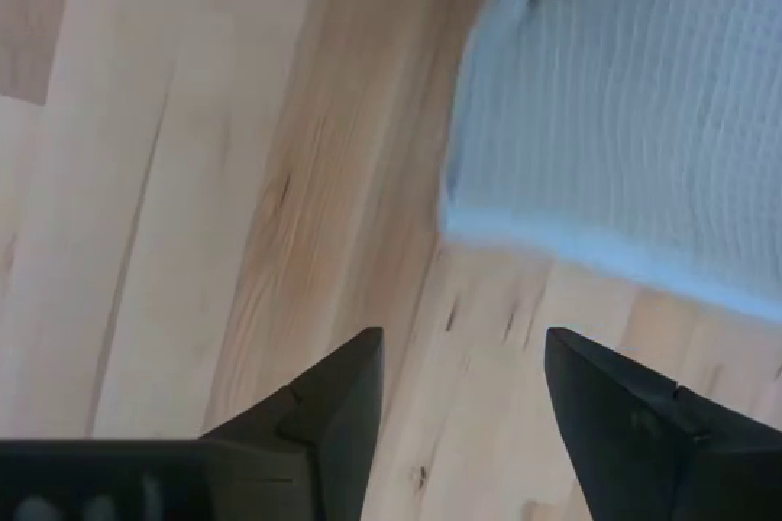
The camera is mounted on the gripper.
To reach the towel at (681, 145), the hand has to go right.
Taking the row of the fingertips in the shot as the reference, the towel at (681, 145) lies above it.
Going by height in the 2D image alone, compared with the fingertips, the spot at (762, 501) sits lower.
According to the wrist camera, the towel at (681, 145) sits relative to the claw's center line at 0.032 metres up.
